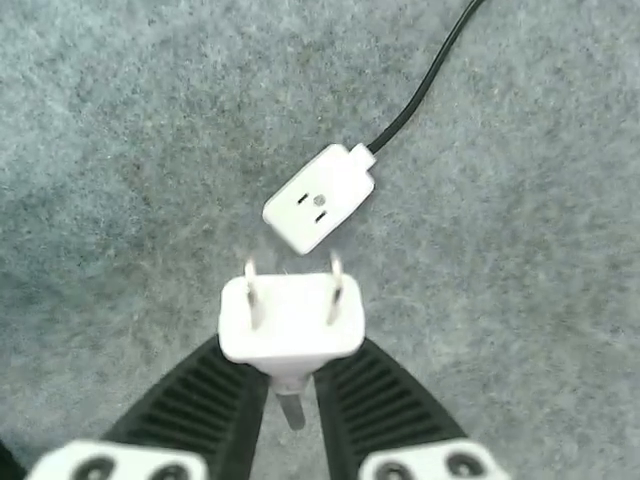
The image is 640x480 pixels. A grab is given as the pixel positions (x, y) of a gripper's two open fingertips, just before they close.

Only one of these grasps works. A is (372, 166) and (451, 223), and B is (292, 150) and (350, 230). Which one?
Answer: B

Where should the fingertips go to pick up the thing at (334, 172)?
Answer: [[285, 149], [358, 227]]

